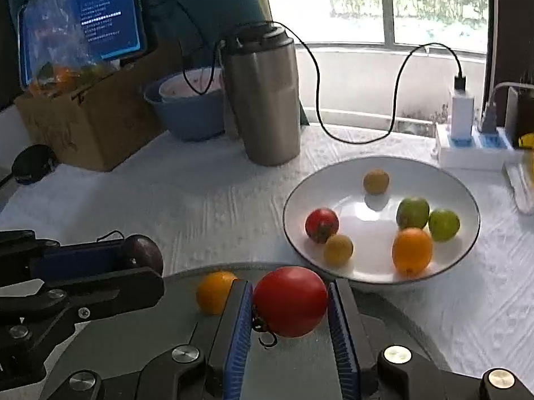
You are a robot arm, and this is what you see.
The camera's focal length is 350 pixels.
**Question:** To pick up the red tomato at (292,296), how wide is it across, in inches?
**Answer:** 1.0

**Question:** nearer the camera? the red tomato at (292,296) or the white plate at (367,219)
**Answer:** red tomato

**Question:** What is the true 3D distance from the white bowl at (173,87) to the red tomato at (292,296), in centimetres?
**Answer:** 47.5

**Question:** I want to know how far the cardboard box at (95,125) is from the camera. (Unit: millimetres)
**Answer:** 431

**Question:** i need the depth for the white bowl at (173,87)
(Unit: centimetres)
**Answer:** 50.3

